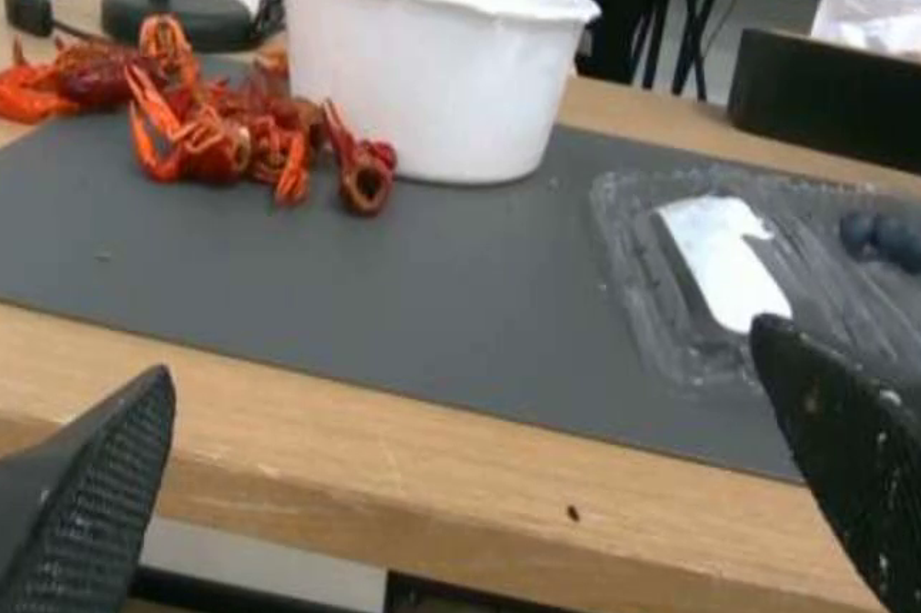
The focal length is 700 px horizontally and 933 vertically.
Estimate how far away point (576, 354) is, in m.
0.31
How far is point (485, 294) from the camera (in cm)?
34.1
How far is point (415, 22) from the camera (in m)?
0.40
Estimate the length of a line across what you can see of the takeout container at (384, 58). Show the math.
Actual size: about 18.1 cm
Edges: (288, 38), (561, 95)
Size in the image = sqrt((561 - 288)^2 + (95 - 38)^2) = 279 px
